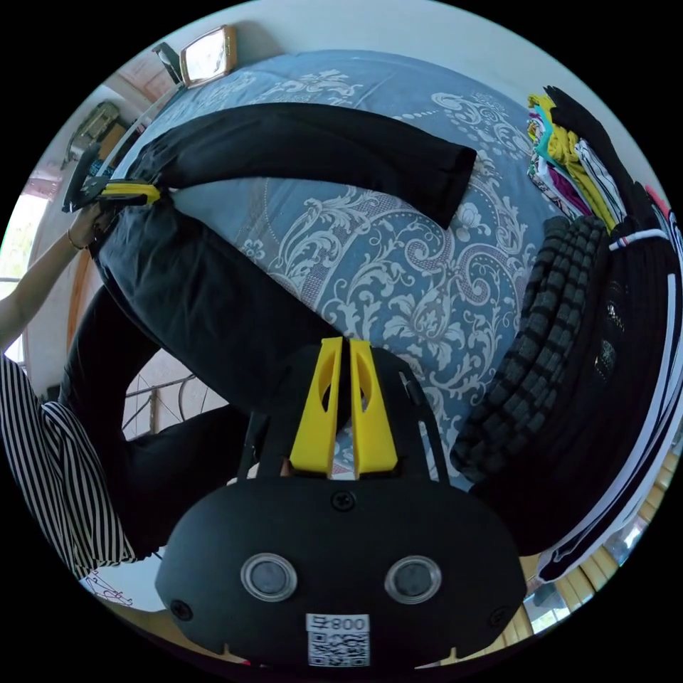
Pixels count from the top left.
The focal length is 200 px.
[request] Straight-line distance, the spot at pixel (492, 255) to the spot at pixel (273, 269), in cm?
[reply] 25.4 centimetres
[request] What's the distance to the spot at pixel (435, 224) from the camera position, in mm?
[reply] 185 millimetres
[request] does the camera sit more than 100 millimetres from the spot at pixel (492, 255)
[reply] yes
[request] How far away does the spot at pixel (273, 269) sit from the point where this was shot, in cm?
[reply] 20.6 centimetres
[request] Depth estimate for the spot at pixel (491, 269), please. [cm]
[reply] 18.0 centimetres
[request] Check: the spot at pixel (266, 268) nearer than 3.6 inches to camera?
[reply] no
